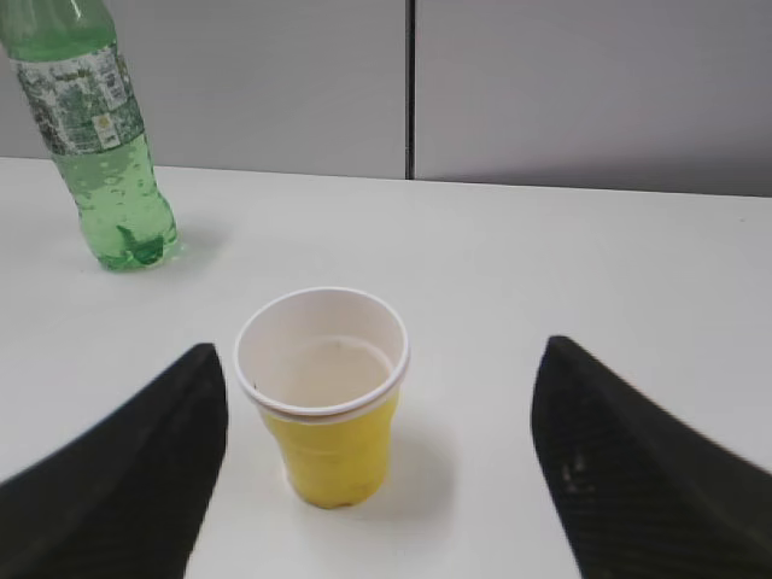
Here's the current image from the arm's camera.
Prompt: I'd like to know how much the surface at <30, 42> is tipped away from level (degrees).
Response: 73

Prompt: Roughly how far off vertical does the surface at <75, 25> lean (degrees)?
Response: 22

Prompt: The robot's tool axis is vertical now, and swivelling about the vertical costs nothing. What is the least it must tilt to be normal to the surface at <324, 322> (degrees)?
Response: 80

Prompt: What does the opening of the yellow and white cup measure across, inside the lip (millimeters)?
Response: 66

